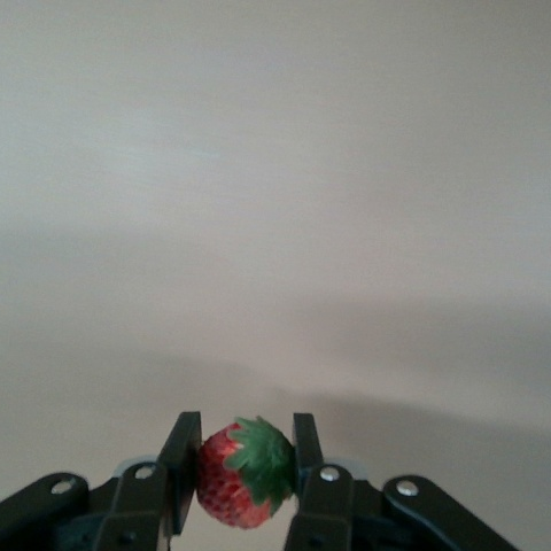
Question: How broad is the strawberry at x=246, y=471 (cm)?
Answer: 3.3 centimetres

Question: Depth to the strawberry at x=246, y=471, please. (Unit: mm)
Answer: About 137 millimetres from the camera.

